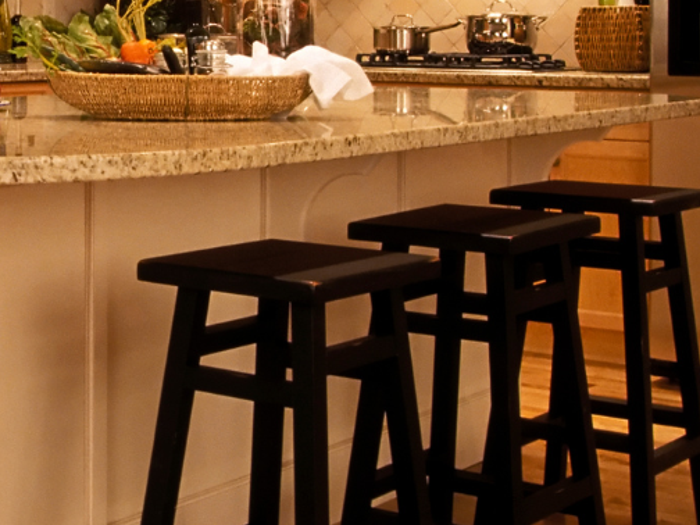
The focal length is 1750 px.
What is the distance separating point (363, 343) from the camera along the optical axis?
8.59 ft

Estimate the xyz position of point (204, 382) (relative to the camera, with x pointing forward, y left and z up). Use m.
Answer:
(2.53, 0.21, -0.17)

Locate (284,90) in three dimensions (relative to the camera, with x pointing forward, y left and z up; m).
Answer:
(3.22, 0.12, 0.31)

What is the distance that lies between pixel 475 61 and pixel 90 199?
3147 millimetres

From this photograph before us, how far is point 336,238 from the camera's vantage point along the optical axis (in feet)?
11.7

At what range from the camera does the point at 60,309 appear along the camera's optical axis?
9.52 ft

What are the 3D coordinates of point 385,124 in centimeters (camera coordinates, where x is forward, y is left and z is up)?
(316, -6, 25)

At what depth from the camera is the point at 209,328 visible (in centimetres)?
270

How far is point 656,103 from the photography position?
3.99 metres

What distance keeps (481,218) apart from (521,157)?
998 millimetres

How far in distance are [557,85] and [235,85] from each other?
2497mm

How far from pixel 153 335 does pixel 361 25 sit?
12.3ft

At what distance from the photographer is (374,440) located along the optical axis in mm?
2979

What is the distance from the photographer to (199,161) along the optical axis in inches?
98.6

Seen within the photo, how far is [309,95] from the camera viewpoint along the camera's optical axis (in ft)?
11.9

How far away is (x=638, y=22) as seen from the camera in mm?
5598
